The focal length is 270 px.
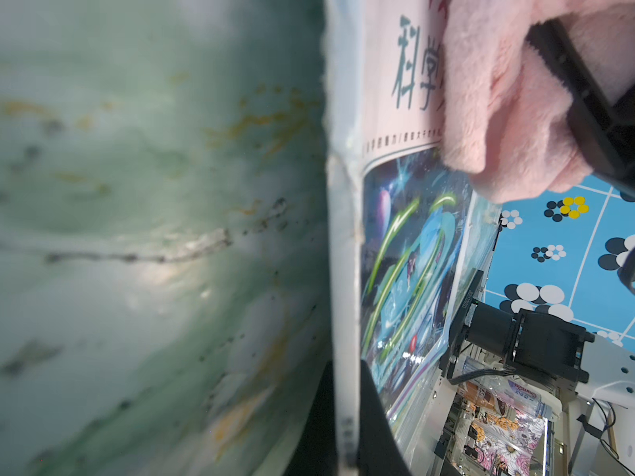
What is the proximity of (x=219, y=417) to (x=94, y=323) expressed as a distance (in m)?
0.04

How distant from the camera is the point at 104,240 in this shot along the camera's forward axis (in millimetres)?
38

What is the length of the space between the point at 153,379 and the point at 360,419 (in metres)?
0.05

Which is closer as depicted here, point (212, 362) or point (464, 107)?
point (212, 362)

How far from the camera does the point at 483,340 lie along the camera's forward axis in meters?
0.38

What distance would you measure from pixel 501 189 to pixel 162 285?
133 mm

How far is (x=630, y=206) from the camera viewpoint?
457mm

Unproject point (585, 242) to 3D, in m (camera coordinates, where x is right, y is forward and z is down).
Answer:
(0.572, 0.520, 0.011)

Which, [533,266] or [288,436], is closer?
[288,436]

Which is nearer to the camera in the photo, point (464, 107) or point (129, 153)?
point (129, 153)

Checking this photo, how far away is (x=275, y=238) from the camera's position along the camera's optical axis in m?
0.06

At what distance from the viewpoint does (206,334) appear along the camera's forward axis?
55 mm

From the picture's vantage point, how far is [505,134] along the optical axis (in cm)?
10.8

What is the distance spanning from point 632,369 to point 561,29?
0.40 m

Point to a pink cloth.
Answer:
(495, 103)

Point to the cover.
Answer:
[408,255]

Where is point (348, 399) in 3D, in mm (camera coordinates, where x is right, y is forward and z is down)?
(8, 67, 37)

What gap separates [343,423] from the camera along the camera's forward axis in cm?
6.7

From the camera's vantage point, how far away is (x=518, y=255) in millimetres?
608
